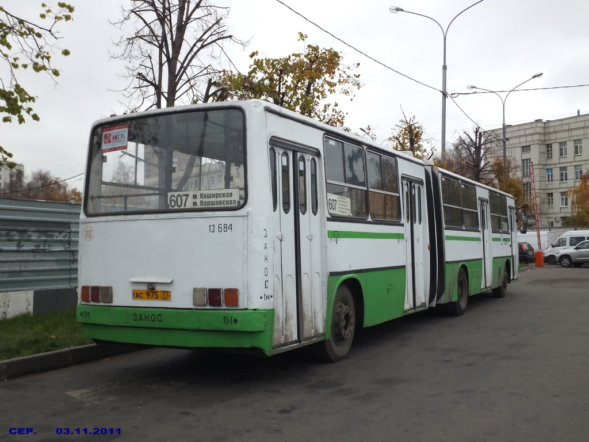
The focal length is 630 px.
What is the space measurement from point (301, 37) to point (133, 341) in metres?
13.8

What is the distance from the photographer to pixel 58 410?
598 centimetres

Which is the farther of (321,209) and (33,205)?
(33,205)

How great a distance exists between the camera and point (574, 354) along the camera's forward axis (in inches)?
338

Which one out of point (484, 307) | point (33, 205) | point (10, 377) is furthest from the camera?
point (484, 307)

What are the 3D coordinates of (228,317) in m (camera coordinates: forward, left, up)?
(6.25, 0.66, -0.96)

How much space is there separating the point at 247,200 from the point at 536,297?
13.5 meters

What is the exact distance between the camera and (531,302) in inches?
633

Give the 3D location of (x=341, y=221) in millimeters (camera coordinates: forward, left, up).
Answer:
(8156, -609, -4)

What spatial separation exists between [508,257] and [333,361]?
11.6 m

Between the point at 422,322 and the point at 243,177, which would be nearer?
the point at 243,177

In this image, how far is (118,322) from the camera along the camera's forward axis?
681cm

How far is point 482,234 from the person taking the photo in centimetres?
1552

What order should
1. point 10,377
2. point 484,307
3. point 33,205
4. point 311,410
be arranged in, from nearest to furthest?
point 311,410, point 10,377, point 33,205, point 484,307

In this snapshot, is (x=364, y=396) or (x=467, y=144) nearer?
(x=364, y=396)

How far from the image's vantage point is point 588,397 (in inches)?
245

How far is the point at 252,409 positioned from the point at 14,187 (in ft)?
189

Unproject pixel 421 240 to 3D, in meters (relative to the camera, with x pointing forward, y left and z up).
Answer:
(11.30, -2.28, -0.35)

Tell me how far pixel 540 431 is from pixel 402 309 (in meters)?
5.03

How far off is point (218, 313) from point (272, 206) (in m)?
1.26

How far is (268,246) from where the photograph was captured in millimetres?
6504

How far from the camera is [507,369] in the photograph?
25.1 ft

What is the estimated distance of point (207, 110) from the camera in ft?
22.3
